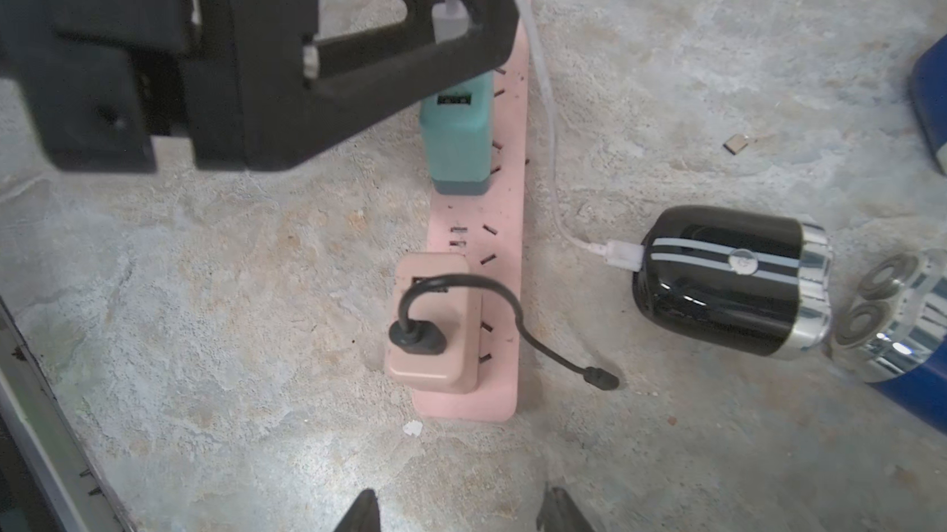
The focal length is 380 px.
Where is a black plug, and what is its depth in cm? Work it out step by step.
Pixel: (426, 343)
Edges: (388, 335), (446, 339)
Size in pixels = √((446 - 388)² + (339 - 335)²) = 58 px
Physical size ≈ 1.8 cm
Depth = focal length × physical size / size in pixels = 380 × 1.8 / 58 = 11.8 cm
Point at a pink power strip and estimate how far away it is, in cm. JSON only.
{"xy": [475, 226], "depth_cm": 17.5}
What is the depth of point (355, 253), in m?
0.210
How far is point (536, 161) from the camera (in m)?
0.212
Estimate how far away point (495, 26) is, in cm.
10.5
